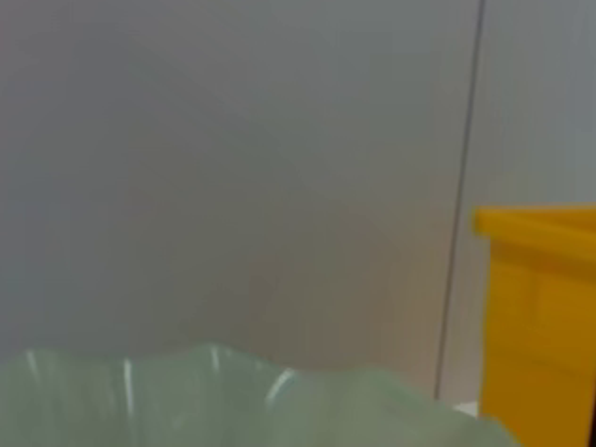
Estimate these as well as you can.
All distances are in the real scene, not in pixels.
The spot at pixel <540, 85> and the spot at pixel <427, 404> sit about 245 mm from each other.
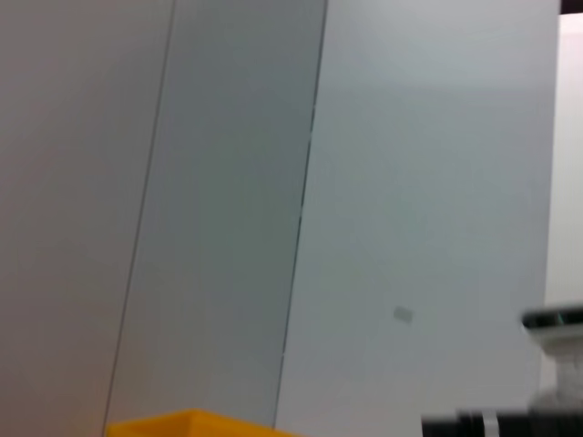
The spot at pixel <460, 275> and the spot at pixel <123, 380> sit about 549 mm from each other.
